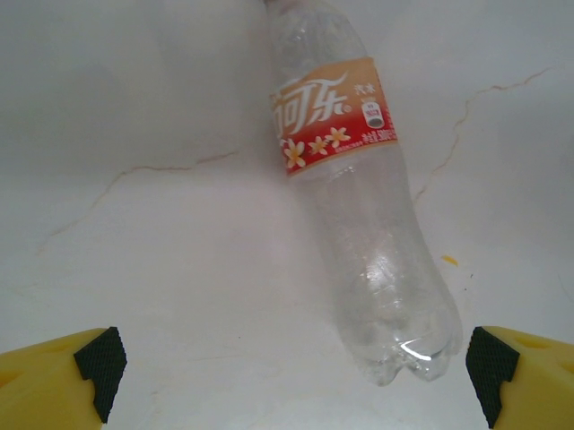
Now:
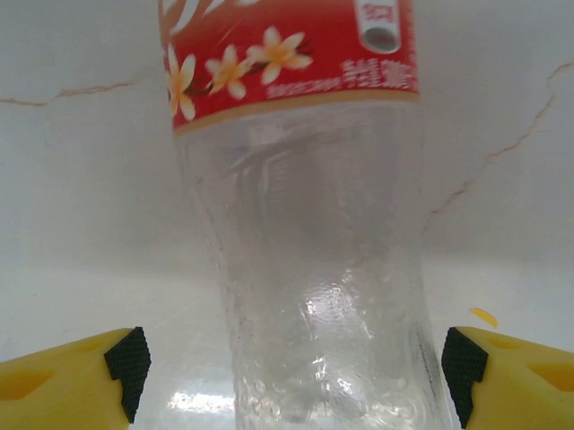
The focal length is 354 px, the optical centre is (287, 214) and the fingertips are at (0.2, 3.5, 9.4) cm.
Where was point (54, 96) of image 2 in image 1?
[194, 163]
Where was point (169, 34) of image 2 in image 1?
[288, 134]
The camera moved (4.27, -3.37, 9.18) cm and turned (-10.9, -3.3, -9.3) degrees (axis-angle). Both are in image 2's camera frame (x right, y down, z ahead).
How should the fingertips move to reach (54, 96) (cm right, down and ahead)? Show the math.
Match in image 1: (194, 163)
Lens distortion: small
With the camera's turn undone = (194, 163) rotated by (10.9, 3.3, 9.3) degrees = (227, 79)
Shift in x = 227 - 54 = 173 px
Pixels from centre = 227 - 287 = -60 px
Depth = (focal length · move right - pixels from centre · move ahead) / shift = (354 · 4.27 - (-60) · 9.18) / 173 = (1511.58 - (-550.8)) / 173 = 2062.38 / 173 = 11.9 cm
Right of the camera ≈ -8.0 cm
Down from the camera ≈ -4.0 cm
From the fingertips = (right, down, depth) - fingertips = (-8.0, -4.0, 11.9) - (0.2, 3.5, 9.4) = (-8.2, -7.5, 2.5) cm
Between the fingers? no
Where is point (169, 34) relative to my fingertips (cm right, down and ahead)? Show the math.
Match in image 1: (288, 134)
Lens distortion: small
With the camera's turn undone = (288, 134) rotated by (10.9, 3.3, 9.3) degrees = (329, 62)
Shift in x = 329 - 169 = 160 px
Pixels from centre = 329 - 287 = 42 px
Depth = (focal length · move right - pixels from centre · move ahead) / shift = (354 · 4.27 - 42 · 9.18) / 160 = (1511.58 - 385.56) / 160 = 1126.02 / 160 = 7.0 cm
Right of the camera = (x - centre x) · depth / focal length = (169 - 287) · 7.0 / 354 = -2.3 cm
Down from the camera = (y - centre y) · depth / focal length = (34 - 214) · 7.0 / 354 = -3.6 cm
From the fingertips = (right, down, depth) - fingertips = (-2.3, -3.6, 7.0) - (0.2, 3.5, 9.4) = (-2.5, -7.1, -2.4) cm
Between the fingers? no
